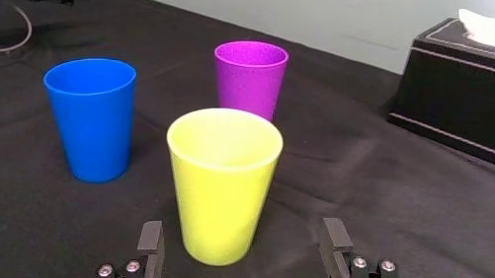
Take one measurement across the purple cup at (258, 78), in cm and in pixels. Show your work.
True size ≈ 5.6 cm
Edge pixels: (217, 68), (281, 85)
Size in the image = √((281 − 217)² + (85 − 68)²) = 66 px
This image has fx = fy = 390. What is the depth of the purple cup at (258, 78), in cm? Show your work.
Depth = focal length × true size / size in the image = 390 × 5.6 / 66 = 33.1 cm
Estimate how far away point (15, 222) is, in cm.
25.9
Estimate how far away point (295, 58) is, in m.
0.566
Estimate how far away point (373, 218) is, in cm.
28.5
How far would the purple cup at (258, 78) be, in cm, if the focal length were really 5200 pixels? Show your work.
Depth = focal length × true size / size in the image = 5200 × 5.6 / 66 = 441.2 cm
